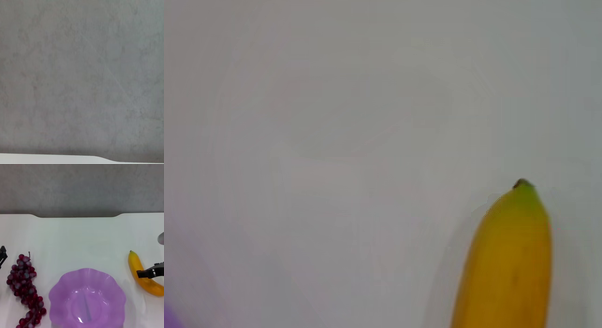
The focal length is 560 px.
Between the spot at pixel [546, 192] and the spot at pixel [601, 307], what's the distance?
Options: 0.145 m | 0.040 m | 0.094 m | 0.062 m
0.062 m
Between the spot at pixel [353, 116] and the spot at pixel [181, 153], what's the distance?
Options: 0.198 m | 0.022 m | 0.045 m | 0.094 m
0.094 m
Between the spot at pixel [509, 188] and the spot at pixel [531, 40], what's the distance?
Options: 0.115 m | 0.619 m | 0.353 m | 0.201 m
0.115 m
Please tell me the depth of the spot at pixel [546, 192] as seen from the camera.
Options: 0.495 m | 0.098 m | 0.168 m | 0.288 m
0.288 m
